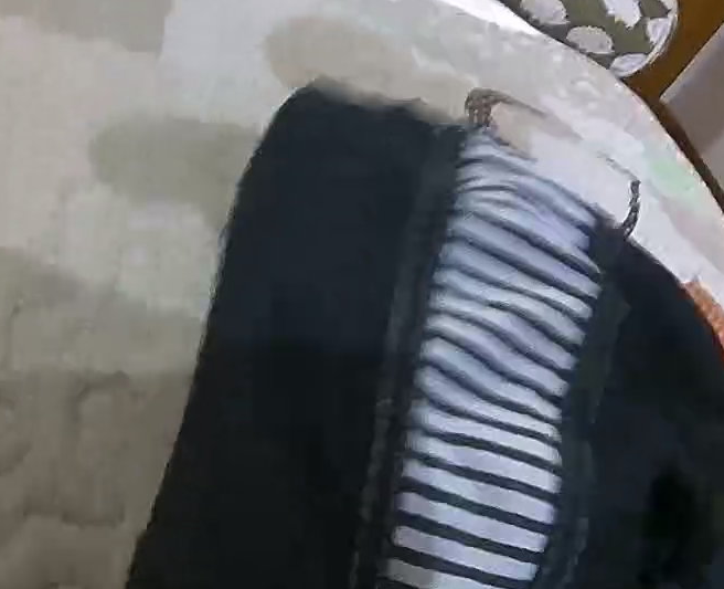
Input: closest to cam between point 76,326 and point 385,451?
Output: Point 385,451, it seems.
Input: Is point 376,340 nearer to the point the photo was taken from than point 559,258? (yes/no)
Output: Yes.
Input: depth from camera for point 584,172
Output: Depth: 0.346 meters.
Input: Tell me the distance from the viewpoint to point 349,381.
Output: 0.124 meters from the camera.
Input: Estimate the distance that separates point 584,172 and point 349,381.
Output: Approximately 0.266 meters.
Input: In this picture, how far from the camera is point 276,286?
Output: 0.134 meters.
